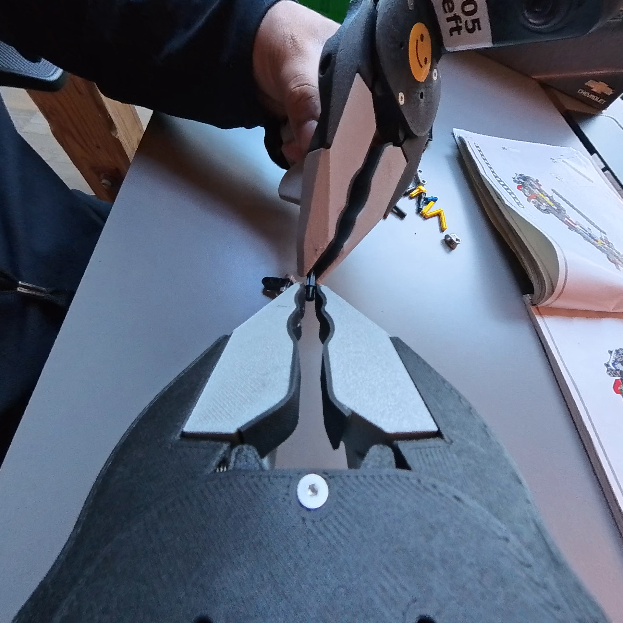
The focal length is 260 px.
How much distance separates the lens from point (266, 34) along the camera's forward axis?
170mm

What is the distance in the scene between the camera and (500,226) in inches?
10.70

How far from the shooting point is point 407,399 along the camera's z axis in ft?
0.239

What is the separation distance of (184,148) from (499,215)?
1.074ft

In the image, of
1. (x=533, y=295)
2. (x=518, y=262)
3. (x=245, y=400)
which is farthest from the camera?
(x=518, y=262)

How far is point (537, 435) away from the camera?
188 mm

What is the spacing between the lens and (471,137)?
0.336 m

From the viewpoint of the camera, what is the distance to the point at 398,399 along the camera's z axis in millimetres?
73

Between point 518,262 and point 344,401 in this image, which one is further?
point 518,262

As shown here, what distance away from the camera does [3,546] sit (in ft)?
0.409

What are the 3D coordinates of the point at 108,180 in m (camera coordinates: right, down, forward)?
(-0.708, -0.457, 0.910)

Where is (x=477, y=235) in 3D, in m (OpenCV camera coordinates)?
(0.172, -0.079, 0.271)

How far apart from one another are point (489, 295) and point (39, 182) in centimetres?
39.5

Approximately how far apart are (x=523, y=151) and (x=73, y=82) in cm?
100.7

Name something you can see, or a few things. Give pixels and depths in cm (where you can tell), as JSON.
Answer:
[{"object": "box", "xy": [573, 74], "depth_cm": 43.9}, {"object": "small black pin", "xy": [309, 289]}, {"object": "grey table", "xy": [168, 236], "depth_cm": 21.5}, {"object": "open booklet", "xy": [539, 219], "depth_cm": 25.7}]

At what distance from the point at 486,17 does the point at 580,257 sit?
7.89 inches

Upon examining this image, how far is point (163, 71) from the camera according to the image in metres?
0.203
